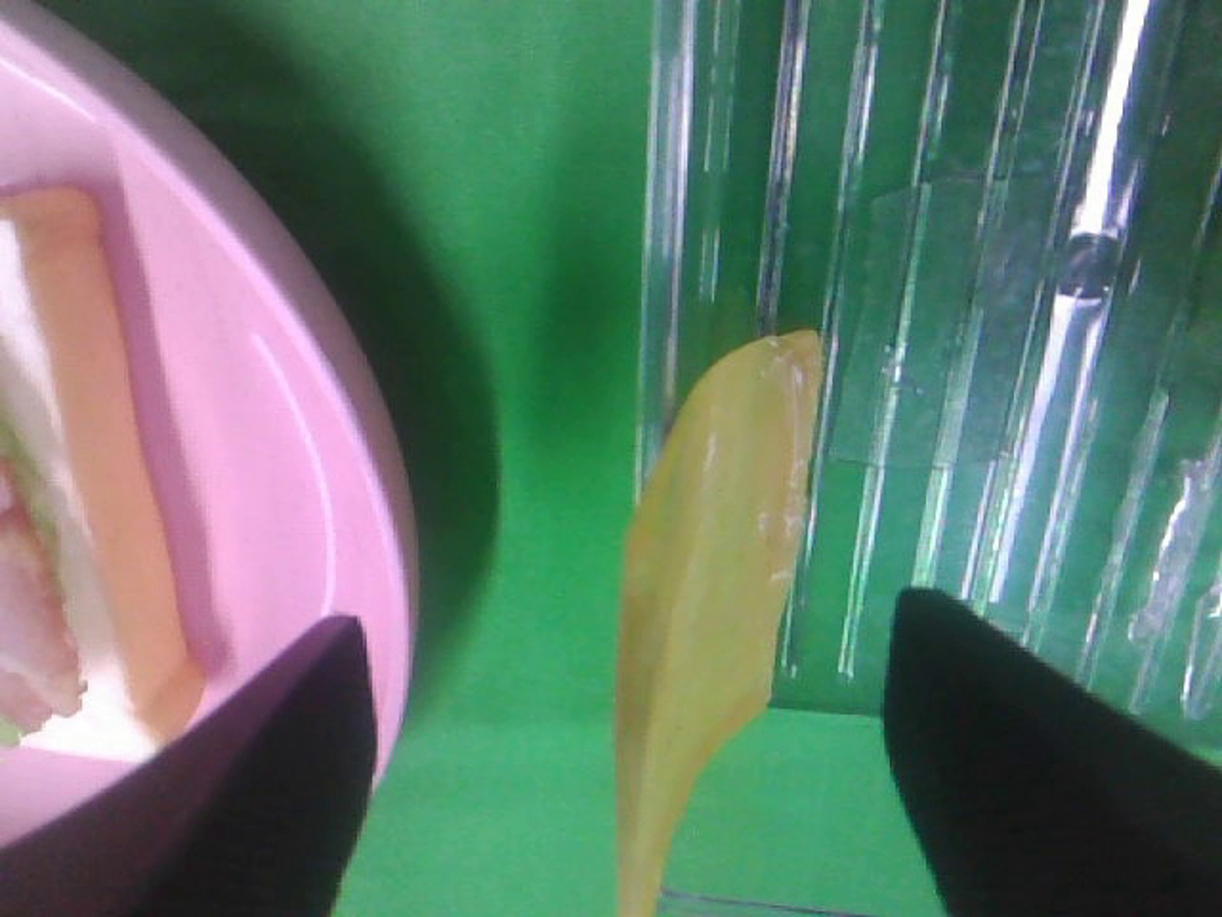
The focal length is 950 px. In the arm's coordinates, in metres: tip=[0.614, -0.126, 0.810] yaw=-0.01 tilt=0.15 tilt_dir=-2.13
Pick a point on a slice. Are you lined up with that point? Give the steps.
Slice: at (715, 535)
Going straight down, the gripper lands at: (631, 432)
Offset right in the picture ≈ 0.014 m
Offset up in the picture ≈ 0.001 m
Picture right, in the arm's axes = (cos(yaw), sin(yaw)) = (cos(-0.01), sin(-0.01)) = (1.000, -0.010)
Picture up, in the arm's axes = (-sin(yaw), cos(yaw)) = (0.010, 1.000)
Move = offset right · picture right + offset up · picture up = 0.014 · (1.000, -0.010) + 0.001 · (0.010, 1.000) = (0.014, 0.001) m
Goal = tip + move = (0.614, -0.126) + (0.014, 0.001) = (0.628, -0.125) m
Length of the move = √(0.014² + 0.001²) = 0.014 m
Lined up (within 0.02 m)? 0.014 < 0.02, so yes
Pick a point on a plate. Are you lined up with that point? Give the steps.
Plate: at (264, 425)
Going straight down, the gripper lands at: (631, 432)
Offset right in the picture ≈ -0.069 m
Offset up in the picture ≈ -0.002 m
Picture right, in the arm's axes = (cos(yaw), sin(yaw)) = (cos(-0.01), sin(-0.01)) = (1.000, -0.010)
Picture up, in the arm's axes = (-sin(yaw), cos(yaw)) = (0.010, 1.000)
Move = offset right · picture right + offset up · picture up = -0.069 · (1.000, -0.010) + (-0.002) · (0.010, 1.000) = (-0.069, -0.001) m
Goal = tip + move = (0.614, -0.126) + (-0.069, -0.001) = (0.545, -0.127) m
Length of the move = √((-0.069)² + (-0.001)²) = 0.069 m
Lined up (within 0.02 m)? 0.069 ≥ 0.02, so no
